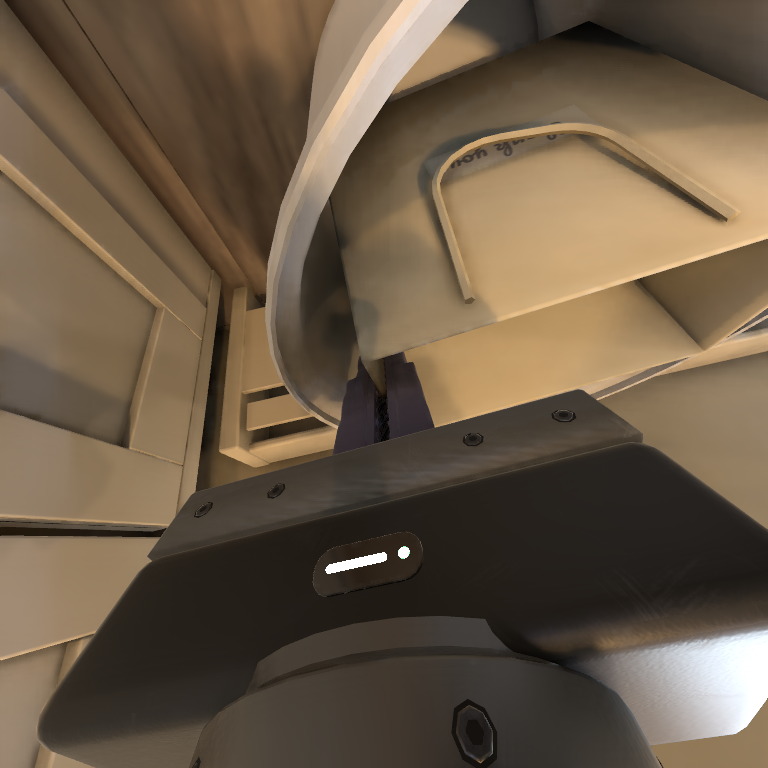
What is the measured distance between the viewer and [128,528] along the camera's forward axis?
18.9cm

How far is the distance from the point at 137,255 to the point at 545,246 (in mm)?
295

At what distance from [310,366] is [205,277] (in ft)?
0.921

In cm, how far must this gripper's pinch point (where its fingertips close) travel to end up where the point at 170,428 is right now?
18.1

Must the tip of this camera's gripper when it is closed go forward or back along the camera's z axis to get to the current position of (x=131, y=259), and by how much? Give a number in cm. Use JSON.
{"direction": "forward", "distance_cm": 4.2}

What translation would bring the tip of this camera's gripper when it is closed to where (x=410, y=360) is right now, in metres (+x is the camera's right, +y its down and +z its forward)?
(0.020, -0.005, 0.031)

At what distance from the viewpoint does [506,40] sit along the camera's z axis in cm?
23.3

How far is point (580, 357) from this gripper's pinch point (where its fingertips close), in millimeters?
128

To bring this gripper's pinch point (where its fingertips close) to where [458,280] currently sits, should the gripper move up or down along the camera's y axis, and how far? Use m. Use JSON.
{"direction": "up", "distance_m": 0.027}

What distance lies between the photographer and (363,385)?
13.7 centimetres

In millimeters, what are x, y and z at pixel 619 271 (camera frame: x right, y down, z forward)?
(82, -39, 100)

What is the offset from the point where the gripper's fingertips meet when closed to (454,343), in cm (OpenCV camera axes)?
(5.2, -1.7, 2.9)

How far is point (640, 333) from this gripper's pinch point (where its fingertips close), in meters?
0.166

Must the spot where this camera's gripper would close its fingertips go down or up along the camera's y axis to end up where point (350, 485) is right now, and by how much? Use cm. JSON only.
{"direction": "down", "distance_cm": 3.6}

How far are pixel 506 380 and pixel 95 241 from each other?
29.8 cm

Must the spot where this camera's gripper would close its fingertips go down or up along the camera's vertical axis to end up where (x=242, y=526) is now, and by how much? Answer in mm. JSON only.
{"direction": "down", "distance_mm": 45}

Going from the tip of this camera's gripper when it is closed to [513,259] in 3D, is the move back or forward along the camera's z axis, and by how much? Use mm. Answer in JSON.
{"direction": "back", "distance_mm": 73}

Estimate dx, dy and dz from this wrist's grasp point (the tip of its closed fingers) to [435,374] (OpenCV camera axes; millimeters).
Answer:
(37, 6, 22)

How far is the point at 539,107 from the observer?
6.07 inches

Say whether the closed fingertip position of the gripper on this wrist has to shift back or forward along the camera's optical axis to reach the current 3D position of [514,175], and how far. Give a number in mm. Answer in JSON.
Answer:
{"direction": "back", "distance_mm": 51}
